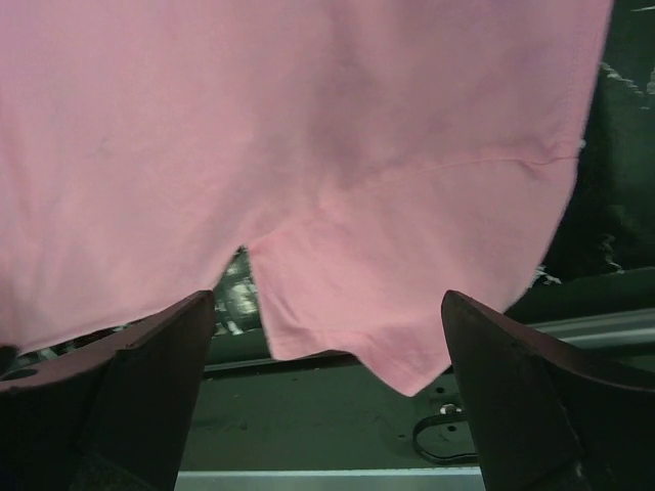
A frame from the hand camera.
Prompt: Does point 564,80 lie farther from the camera than point 79,175? (Y/N)
Response: N

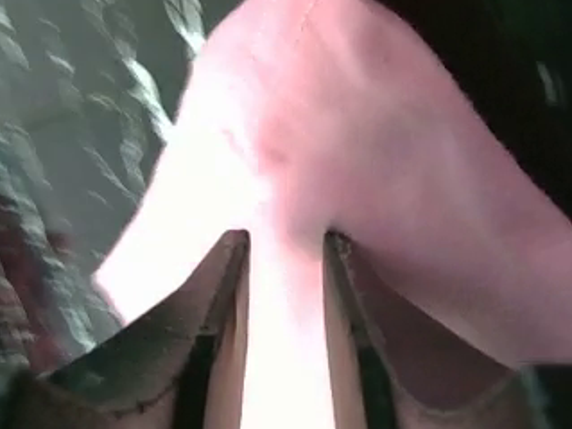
Prompt: Does point 431,96 lie farther from the camera than point 70,139? (Y/N)
Response: N

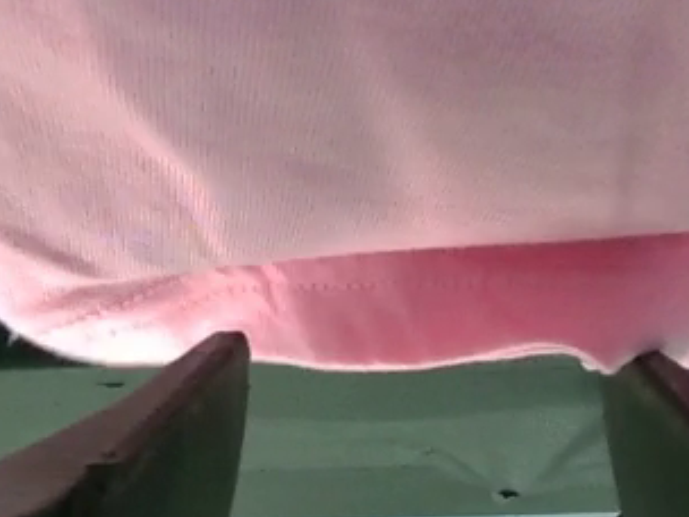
Prompt: Does point 250,509 lie farther from the camera than point 590,32? (Y/N)
Response: Y

